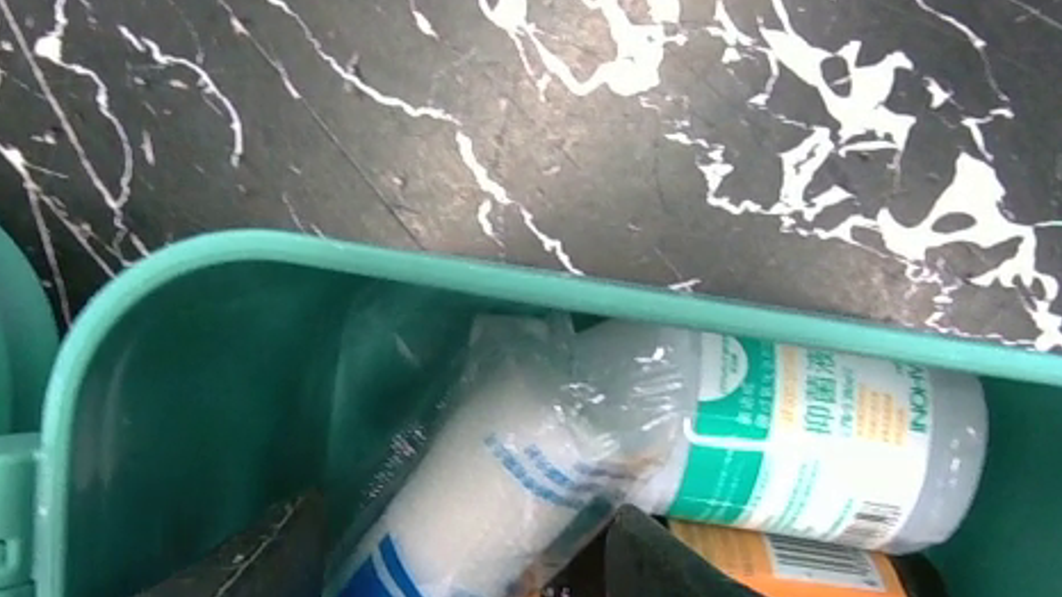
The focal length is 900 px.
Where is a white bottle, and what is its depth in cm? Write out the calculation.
Pixel: (830, 445)
Edge pixels: (690, 424), (980, 471)
Size in the image = √((980 − 690)² + (471 − 424)²) = 294 px
True size ≈ 5.5 cm
Distance = focal length × true size / size in the image = 900 × 5.5 / 294 = 16.8 cm
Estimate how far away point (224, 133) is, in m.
0.207
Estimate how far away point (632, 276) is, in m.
0.208
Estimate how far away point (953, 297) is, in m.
0.204
